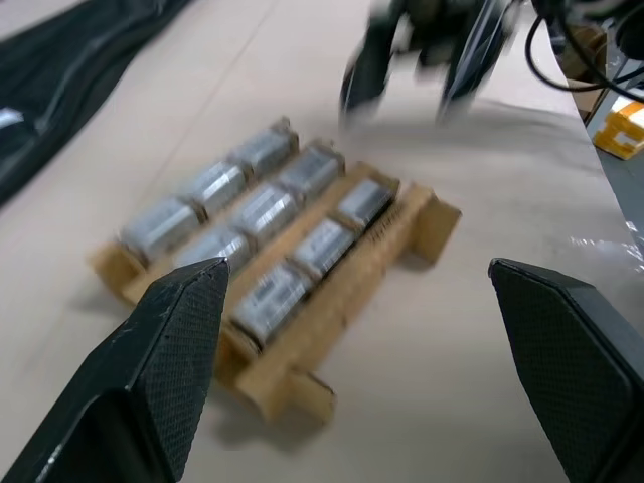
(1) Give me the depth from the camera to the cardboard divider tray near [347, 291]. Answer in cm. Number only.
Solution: 21.7
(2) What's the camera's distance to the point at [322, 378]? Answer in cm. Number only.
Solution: 21.4
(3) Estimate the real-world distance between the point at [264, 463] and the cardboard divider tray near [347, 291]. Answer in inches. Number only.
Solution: 3.7
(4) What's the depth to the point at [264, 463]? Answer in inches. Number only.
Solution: 7.3
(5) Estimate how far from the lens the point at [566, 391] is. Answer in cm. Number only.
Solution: 7.0
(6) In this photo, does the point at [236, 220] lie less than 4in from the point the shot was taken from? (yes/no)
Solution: No
